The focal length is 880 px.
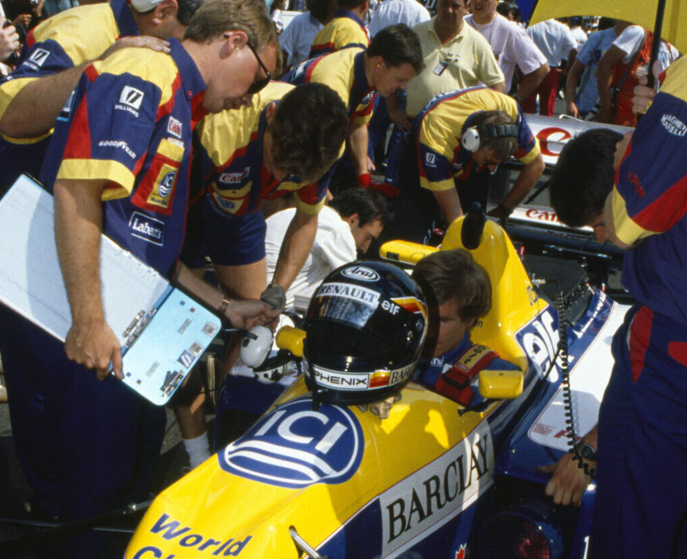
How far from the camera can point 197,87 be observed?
254 centimetres

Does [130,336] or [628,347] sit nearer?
[628,347]

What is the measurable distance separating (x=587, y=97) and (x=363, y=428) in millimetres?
8441

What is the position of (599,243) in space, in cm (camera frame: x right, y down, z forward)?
(102, -14, 346)

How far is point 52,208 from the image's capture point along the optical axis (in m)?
2.46

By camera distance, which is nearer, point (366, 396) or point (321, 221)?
point (366, 396)

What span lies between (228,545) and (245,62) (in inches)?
53.6

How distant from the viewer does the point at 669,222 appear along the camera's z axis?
188 cm

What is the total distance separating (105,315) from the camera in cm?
241

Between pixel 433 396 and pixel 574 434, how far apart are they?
1.85 ft

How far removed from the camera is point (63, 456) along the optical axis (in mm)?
2692

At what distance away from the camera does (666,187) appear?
182 centimetres

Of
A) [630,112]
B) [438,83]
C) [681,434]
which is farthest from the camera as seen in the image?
[630,112]

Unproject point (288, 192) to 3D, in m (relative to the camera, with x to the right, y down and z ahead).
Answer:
(-0.24, -0.38, 3.91)

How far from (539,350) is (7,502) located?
81.9 inches

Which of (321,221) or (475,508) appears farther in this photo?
(321,221)

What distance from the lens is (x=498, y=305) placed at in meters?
3.04

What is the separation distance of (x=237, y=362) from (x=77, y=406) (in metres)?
0.83

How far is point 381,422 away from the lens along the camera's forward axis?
2202 mm

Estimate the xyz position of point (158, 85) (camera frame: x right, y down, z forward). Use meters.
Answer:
(-0.48, -0.51, 2.40)

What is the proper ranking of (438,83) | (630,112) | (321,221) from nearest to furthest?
1. (321,221)
2. (438,83)
3. (630,112)

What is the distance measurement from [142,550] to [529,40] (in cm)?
755

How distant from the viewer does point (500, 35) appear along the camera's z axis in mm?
8288
